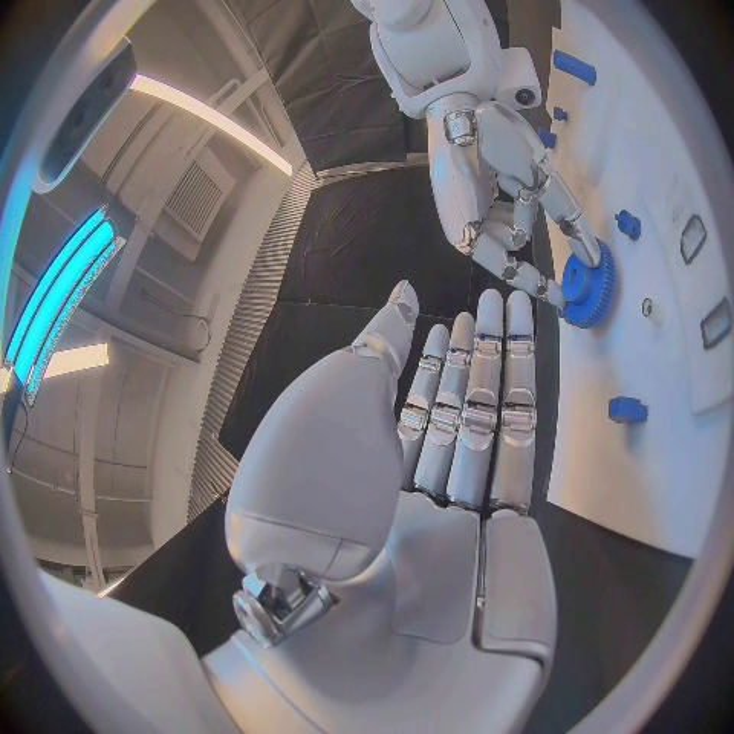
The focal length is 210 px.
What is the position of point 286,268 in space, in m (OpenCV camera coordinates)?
(-0.517, -0.504, 1.170)

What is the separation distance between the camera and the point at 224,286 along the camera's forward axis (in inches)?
55.96

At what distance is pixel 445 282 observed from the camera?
0.727m

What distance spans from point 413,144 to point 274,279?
1.069m

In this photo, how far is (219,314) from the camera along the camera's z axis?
54.44 inches

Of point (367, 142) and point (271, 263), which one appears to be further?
point (271, 263)

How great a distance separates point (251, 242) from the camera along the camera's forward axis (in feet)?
4.814

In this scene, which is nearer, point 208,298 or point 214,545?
point 214,545

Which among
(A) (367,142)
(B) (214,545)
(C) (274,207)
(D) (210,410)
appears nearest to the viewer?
(B) (214,545)

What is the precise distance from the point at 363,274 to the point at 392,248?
162mm

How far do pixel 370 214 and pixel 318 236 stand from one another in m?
0.336

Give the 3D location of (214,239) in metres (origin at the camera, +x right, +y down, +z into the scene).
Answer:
(-1.470, -0.989, 1.493)

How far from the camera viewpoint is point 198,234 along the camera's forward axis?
1.363m

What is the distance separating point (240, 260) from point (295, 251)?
26.99 inches

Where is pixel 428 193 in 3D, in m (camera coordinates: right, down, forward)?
(0.291, -0.695, 0.858)

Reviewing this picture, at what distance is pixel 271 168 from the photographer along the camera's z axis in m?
1.640

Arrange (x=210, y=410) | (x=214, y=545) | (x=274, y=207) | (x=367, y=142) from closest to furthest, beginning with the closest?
1. (x=214, y=545)
2. (x=367, y=142)
3. (x=210, y=410)
4. (x=274, y=207)

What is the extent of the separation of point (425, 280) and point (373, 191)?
0.617 meters

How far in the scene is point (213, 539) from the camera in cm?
59.2

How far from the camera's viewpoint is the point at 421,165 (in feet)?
3.048

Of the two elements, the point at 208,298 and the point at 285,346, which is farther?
the point at 208,298

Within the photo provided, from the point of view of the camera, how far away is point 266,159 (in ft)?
4.688

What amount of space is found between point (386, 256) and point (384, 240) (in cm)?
8.0
